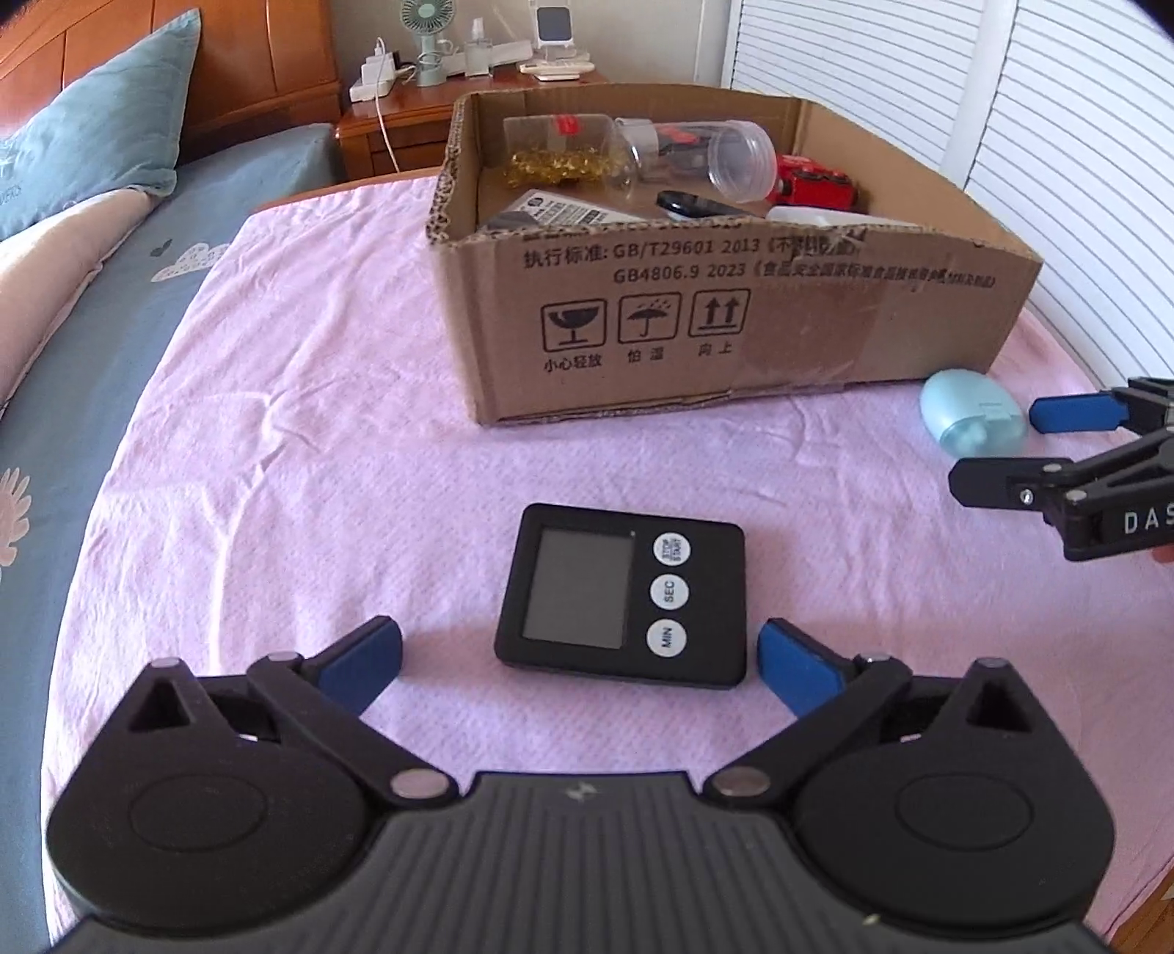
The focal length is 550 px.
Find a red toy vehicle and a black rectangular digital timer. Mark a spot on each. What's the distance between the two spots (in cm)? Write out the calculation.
Red toy vehicle: at (805, 183), depth: about 26.6 cm
Black rectangular digital timer: at (613, 594), depth: about 15.1 cm
Difference across the image: about 24.3 cm
Depth difference = 26.6 - 15.1 = 11.5 cm
Total distance = sqrt(difference across the image^2 + depth difference^2) = sqrt(24.3^2 + 11.5^2) = 26.9 cm
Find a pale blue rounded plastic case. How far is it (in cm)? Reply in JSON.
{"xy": [972, 415], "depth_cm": 18.4}
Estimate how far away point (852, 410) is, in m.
0.208
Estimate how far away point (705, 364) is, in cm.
18.8
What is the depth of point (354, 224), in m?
0.300
